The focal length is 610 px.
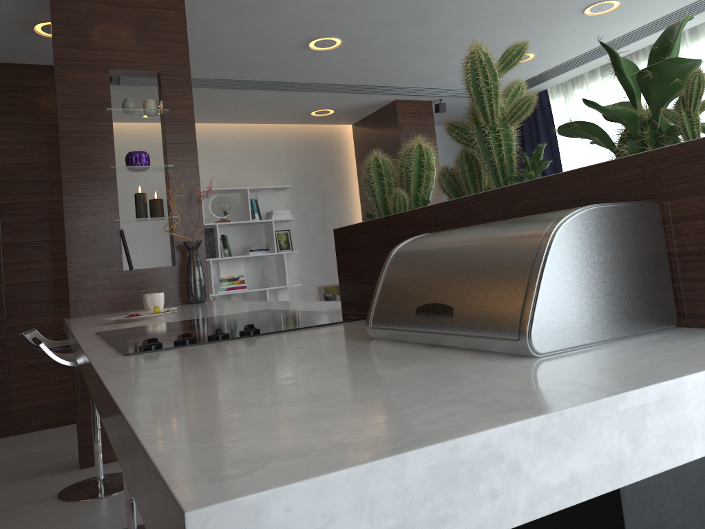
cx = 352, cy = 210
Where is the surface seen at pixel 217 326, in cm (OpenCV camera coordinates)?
(-31, 27, 140)

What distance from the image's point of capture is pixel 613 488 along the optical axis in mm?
406

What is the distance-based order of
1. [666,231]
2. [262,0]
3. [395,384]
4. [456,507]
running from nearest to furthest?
[456,507]
[395,384]
[666,231]
[262,0]

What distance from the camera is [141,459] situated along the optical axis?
16.8 inches

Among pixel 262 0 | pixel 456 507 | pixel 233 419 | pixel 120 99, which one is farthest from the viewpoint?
pixel 120 99

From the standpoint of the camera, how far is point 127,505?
6.84 ft

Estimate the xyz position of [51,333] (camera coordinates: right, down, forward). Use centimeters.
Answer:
(-207, 85, 419)

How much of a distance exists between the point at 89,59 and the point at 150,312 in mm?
1669

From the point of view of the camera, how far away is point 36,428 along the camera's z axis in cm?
408

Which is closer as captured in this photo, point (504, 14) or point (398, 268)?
point (398, 268)

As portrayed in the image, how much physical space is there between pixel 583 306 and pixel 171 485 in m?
0.44

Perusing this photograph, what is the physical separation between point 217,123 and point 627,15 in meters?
4.16

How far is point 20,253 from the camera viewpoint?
417cm

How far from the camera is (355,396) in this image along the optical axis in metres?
0.50

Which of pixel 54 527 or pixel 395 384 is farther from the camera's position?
pixel 54 527

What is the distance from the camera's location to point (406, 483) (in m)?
0.34

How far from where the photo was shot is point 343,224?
23.6ft

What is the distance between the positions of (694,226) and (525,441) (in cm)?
41

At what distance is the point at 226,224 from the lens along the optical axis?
6282 mm

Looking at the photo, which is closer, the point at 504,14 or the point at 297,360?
the point at 297,360

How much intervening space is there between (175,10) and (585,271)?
11.4 ft

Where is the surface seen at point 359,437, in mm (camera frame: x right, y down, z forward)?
(5, 143, 383)

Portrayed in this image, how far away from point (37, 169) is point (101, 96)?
1303mm
